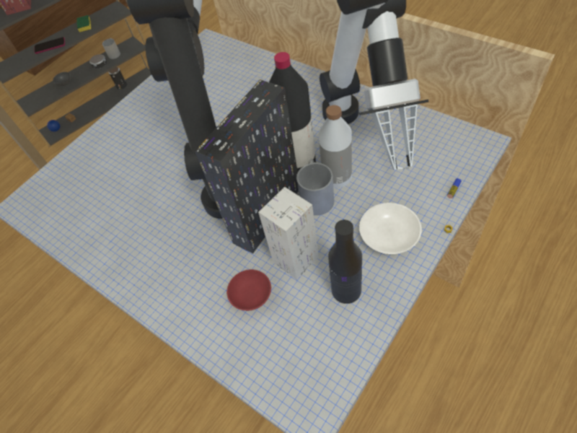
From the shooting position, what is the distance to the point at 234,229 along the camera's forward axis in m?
0.970

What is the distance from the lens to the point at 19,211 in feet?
3.830

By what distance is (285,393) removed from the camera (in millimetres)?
849

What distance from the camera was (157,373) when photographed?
1845mm

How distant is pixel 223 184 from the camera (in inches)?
32.77

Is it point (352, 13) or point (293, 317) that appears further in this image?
point (293, 317)

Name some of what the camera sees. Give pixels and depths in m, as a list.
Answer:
- mug (315, 181): 1.074 m
- battery (454, 188): 1.038 m
- box (250, 161): 0.856 m
- bottle (336, 146): 0.981 m

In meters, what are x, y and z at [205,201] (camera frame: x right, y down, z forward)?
(-0.188, -0.033, 1.072)

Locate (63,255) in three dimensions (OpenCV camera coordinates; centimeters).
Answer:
(-50.9, 8.9, 107.6)

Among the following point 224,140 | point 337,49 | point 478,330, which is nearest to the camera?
point 224,140

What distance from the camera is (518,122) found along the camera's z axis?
1.165 meters

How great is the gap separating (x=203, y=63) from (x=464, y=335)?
1.420 metres

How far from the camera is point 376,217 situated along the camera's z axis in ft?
3.360

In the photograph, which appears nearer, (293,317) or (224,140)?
(224,140)

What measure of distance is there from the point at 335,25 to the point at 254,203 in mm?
633

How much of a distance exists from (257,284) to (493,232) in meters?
1.409

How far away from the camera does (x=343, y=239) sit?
0.760 metres

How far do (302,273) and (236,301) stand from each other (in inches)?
5.70
